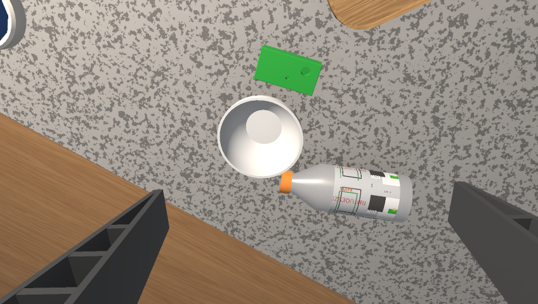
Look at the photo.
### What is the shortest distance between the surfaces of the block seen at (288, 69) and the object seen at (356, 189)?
90 mm

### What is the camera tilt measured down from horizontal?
66°

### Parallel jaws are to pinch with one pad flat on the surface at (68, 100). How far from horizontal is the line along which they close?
90°

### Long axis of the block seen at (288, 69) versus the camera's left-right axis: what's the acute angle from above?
16°

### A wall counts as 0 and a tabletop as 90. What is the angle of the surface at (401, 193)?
50°

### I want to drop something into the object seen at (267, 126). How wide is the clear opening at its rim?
97 mm

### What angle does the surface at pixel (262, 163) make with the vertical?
30°

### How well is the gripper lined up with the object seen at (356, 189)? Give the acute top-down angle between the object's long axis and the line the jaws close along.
9°

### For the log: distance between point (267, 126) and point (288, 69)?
87 mm

